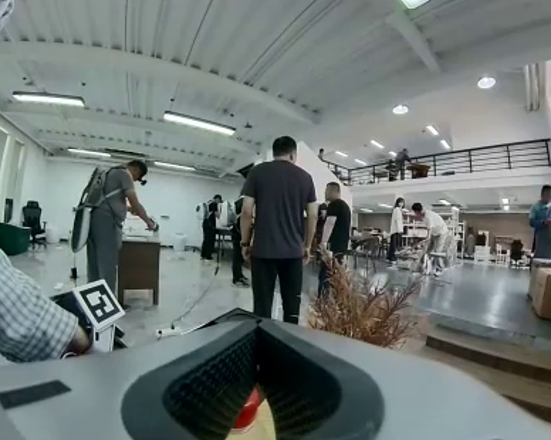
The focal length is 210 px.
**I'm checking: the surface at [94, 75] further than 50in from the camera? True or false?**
True.

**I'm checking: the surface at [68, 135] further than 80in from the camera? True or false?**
True.

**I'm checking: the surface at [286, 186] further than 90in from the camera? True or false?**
False.

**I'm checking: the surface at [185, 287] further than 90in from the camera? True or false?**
True.

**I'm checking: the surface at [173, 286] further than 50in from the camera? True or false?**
True.

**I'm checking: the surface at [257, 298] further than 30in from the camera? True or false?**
True.

